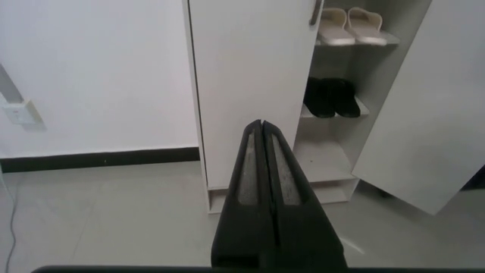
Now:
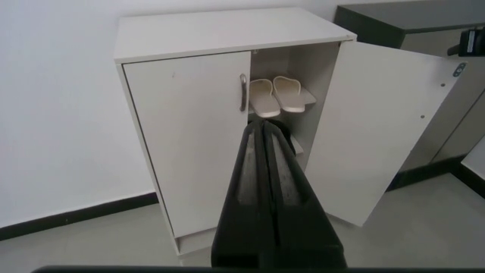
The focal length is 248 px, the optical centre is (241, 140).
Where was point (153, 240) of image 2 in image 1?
[186, 195]
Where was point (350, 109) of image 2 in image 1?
[451, 42]
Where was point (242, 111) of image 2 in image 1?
[312, 25]
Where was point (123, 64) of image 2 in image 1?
out of view
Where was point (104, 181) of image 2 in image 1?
[146, 125]
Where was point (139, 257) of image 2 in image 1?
[170, 209]
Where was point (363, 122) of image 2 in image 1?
[467, 61]
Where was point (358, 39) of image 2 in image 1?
out of view
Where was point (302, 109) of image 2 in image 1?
[384, 41]
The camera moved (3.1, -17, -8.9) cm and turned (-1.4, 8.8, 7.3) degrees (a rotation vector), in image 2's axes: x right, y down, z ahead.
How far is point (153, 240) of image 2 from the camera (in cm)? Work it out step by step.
Same point in image 1: (186, 195)
Lens distortion: small
With the camera's turn undone = (186, 195) rotated by (1.4, -8.8, -7.3) degrees = (152, 200)
Disparity in y = 200 − 240 = -40 px
Pixels from centre = 200 − 140 = 60 px
Depth = (focal length × move down − pixels from centre × move ahead) / disparity = (248 × (-17) − 60 × (-8.9)) / (-40) = (-4216 − (-534)) / (-40) = -3682 / (-40) = 92.0 cm
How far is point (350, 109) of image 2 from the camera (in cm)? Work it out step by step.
Same point in image 1: (451, 42)
Lens distortion: small
With the camera's turn undone = (451, 42) rotated by (1.4, -8.8, -7.3) degrees = (382, 24)
Disparity in y = 24 − 109 = -85 px
Pixels from centre = 24 − 140 = -116 px
Depth = (focal length × move down − pixels from centre × move ahead) / disparity = (248 × (-17) − (-116) × (-8.9)) / (-85) = (-4216 − 1032.4) / (-85) = -5248.4 / (-85) = 61.7 cm
